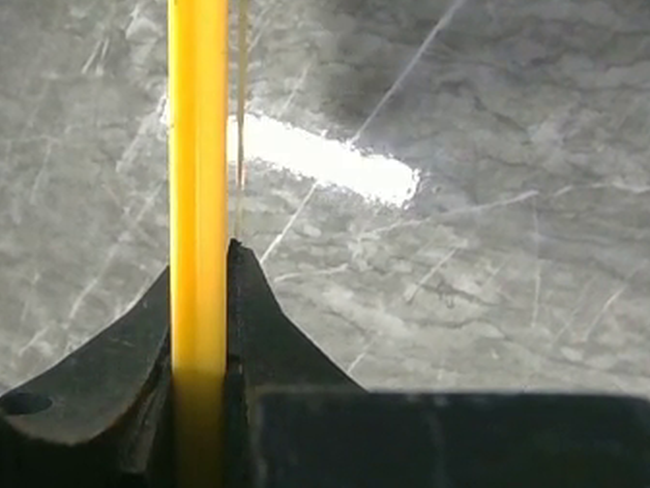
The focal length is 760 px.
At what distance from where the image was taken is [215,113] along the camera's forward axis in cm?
8.5

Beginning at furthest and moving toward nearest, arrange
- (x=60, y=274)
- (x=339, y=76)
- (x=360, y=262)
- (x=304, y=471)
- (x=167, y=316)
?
(x=60, y=274) → (x=360, y=262) → (x=339, y=76) → (x=167, y=316) → (x=304, y=471)

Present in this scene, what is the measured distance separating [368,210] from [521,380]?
11.4 cm

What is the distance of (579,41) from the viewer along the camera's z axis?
342mm

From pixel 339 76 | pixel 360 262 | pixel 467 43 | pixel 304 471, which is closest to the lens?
pixel 304 471

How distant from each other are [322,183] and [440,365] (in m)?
0.113

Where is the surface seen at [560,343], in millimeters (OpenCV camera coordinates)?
(113, 47, 388)

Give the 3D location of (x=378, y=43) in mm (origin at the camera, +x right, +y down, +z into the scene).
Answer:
(26, -100, 375)

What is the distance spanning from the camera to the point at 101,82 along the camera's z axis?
1.448 ft

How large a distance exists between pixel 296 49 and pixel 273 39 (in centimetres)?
1.4

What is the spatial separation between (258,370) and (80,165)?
0.413m

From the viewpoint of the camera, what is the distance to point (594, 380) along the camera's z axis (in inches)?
15.25

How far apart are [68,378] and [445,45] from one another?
0.314 meters

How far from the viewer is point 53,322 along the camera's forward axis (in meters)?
0.515

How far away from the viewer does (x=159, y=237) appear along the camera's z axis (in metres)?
0.459

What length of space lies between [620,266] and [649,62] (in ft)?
0.305

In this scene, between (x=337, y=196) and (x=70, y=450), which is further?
(x=337, y=196)

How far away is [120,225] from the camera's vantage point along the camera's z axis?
46.8cm

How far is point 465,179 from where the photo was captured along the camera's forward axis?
0.380m

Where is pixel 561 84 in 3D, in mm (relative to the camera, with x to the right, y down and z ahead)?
(106, -73, 350)

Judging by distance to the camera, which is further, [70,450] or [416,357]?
[416,357]

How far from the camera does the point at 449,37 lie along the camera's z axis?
14.22 inches

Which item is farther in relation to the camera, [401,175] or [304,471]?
[401,175]
